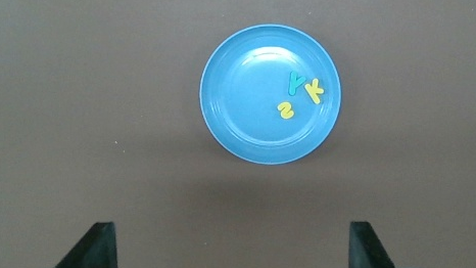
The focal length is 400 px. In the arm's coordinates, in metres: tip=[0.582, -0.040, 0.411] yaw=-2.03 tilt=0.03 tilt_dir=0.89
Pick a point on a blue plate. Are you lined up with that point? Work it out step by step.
Blue plate: at (270, 95)
Spot straight below the gripper: (260, 100)
Offset right in the picture ≈ 0.013 m
Offset up in the picture ≈ 0.006 m
Picture right, in the arm's axes = (cos(yaw), sin(yaw)) = (cos(-2.03), sin(-2.03)) = (-0.443, -0.896)
Picture up, in the arm's axes = (-sin(yaw), cos(yaw)) = (0.896, -0.443)
Move = offset right × picture right + offset up × picture up = 0.013 × (-0.443, -0.896) + 0.006 × (0.896, -0.443) = (0.000, -0.014) m
Goal = tip + move = (0.582, -0.040) + (0.000, -0.014) = (0.582, -0.054) m
Length of the move = √(0.000² + (-0.014)²) = 0.014 m
Lined up (within 0.02 m)? 0.014 < 0.02, so yes
